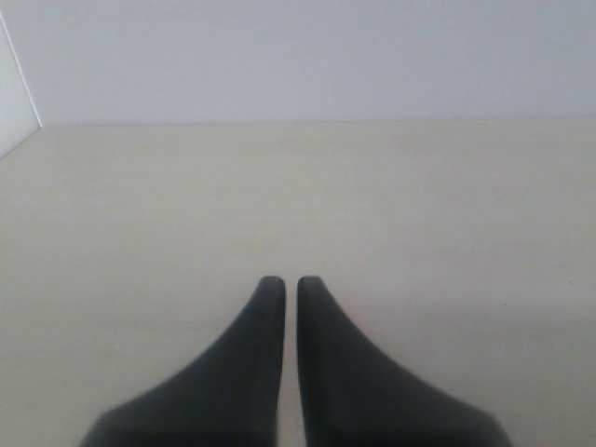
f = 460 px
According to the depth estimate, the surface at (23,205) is 52.8 centimetres from the camera.
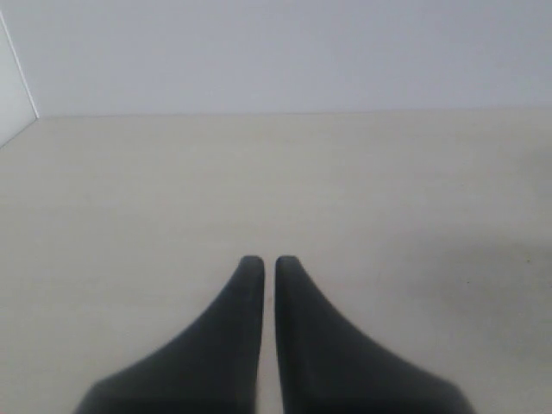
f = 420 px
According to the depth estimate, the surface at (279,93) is 67.2 centimetres from the camera.
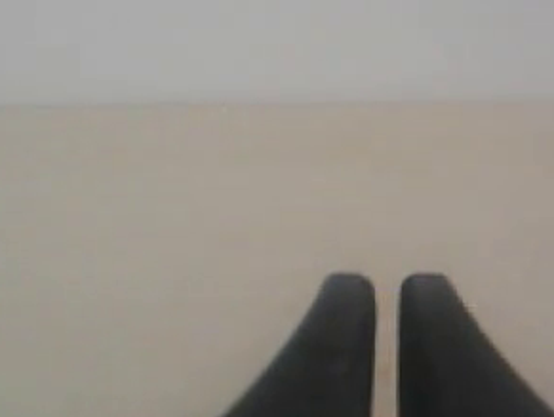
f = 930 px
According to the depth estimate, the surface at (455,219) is 55.1 centimetres from the camera.
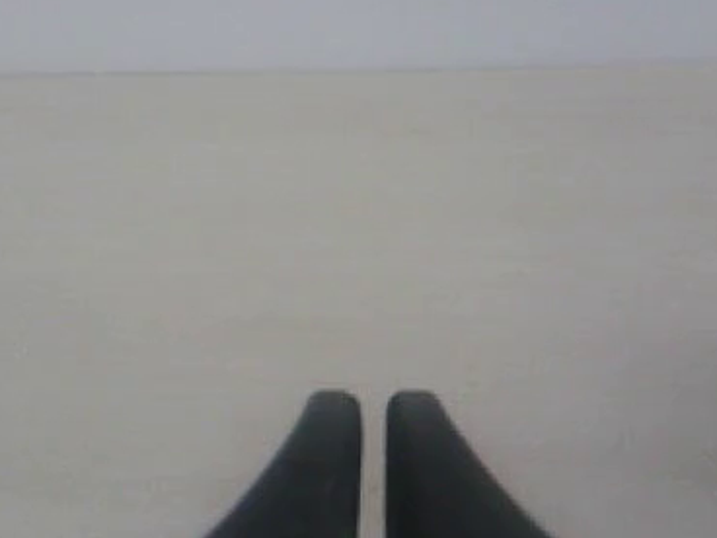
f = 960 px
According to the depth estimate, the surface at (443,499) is 8.9 centimetres from the camera.
